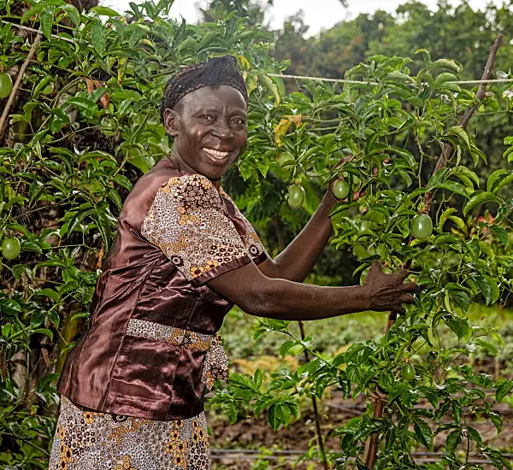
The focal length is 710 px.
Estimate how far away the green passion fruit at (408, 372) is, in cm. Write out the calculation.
Edge pixels: (408, 362), (408, 380)
Actual size ≈ 3.9 cm
Apparent size = 380 - 362 = 18 px
Depth = focal length × actual size / apparent size = 710 × 3.9 / 18 = 153.8 cm
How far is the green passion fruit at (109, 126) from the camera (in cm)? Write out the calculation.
Edge pixels: (109, 117), (109, 136)
Actual size ≈ 4.8 cm
Apparent size = 136 - 117 = 19 px
Depth = focal length × actual size / apparent size = 710 × 4.8 / 19 = 179.4 cm
